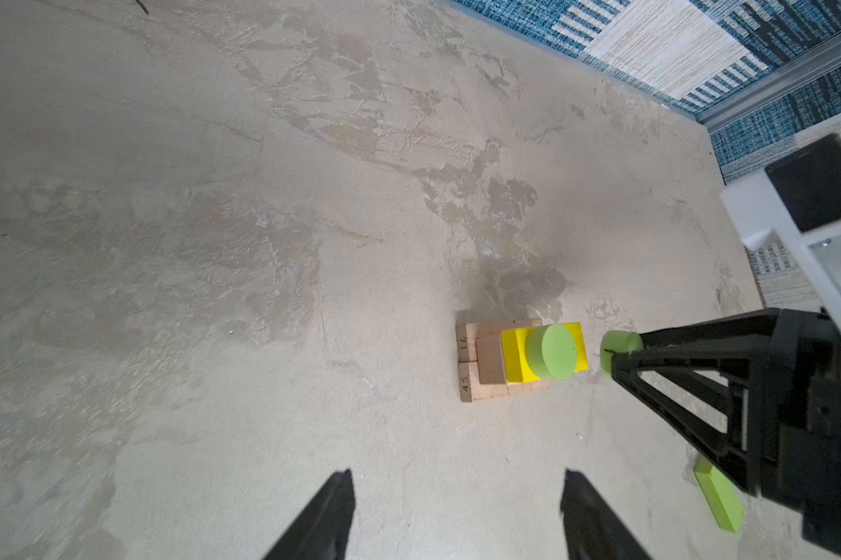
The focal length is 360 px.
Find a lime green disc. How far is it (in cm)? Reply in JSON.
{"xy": [552, 355], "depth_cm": 21.4}
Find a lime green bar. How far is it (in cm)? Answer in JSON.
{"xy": [723, 497], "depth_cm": 36.5}
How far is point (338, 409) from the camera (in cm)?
21.4
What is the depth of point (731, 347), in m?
0.17
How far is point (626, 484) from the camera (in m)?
0.32
